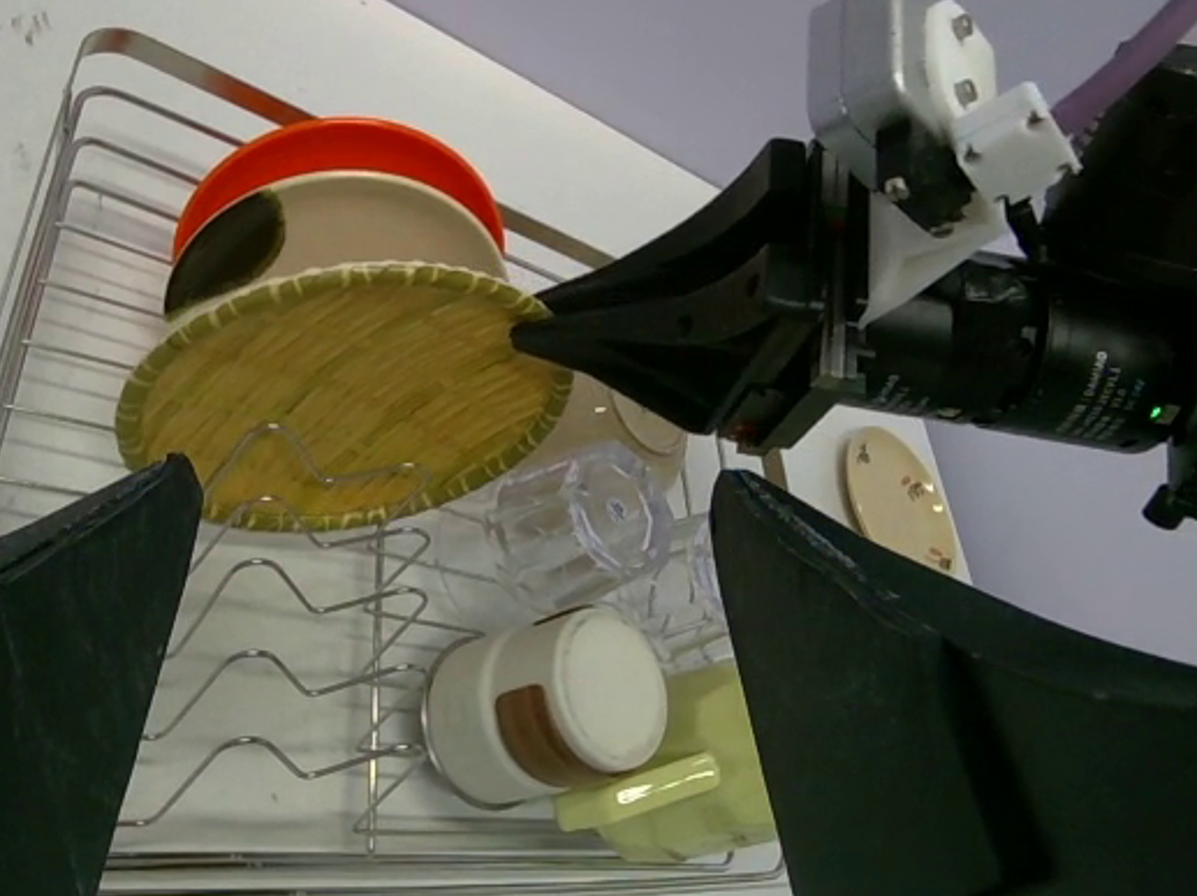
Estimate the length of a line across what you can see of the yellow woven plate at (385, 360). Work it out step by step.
Physical size ≈ 15.5 cm
Opposite edges: (120, 452), (518, 353)
Apparent size = √((518 − 120)² + (452 − 353)²) = 410 px
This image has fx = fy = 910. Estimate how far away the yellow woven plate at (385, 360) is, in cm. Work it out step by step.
Distance from the camera = focal length × physical size ÷ apparent size = 910 × 15.5 ÷ 410 = 34.4 cm
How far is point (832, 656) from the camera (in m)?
0.097
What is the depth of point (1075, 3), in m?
0.692
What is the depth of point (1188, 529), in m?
0.753
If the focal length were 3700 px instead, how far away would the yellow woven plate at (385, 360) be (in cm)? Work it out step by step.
Distance from the camera = focal length × physical size ÷ apparent size = 3700 × 15.5 ÷ 410 = 139.9 cm
